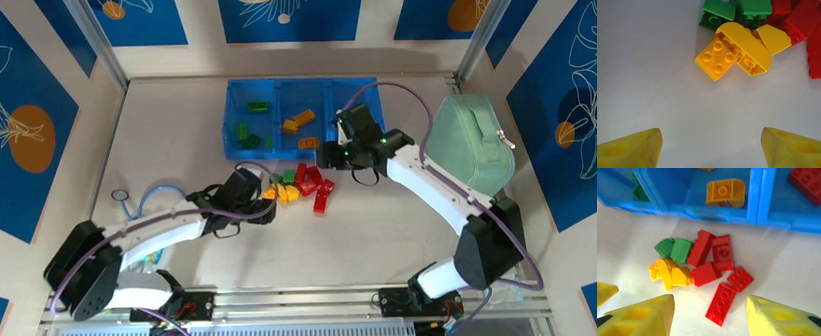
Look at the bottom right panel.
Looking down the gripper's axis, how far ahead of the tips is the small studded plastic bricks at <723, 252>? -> 0.136 meters from the fingertips.
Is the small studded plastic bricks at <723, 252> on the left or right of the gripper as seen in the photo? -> From what I can see, right.
